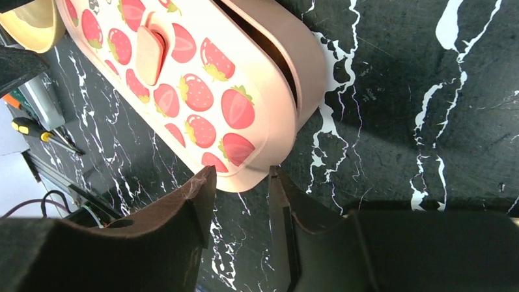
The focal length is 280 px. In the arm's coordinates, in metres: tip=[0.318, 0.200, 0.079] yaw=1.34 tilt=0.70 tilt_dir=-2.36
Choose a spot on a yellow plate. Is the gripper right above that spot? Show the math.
Yellow plate: at (30, 23)
Spot straight below the gripper: (250, 163)
Error right in the picture ≈ -0.290 m
Error up in the picture ≈ 0.049 m
Picture right, in the arm's axes = (cos(yaw), sin(yaw)) = (cos(1.34), sin(1.34)) = (0.229, 0.973)
Picture up, in the arm's axes = (-sin(yaw), cos(yaw)) = (-0.973, 0.229)
Move = error right * picture right + error up * picture up = -0.290 * (0.229, 0.973) + 0.049 * (-0.973, 0.229) = (-0.114, -0.271) m
Target = tip + move = (0.318, 0.200) + (-0.114, -0.271) = (0.204, -0.071) m
Length of the move = sqrt((-0.114)^2 + (-0.271)^2) = 0.294 m
Lined up (within 0.02 m)? 0.294 >= 0.02, so no
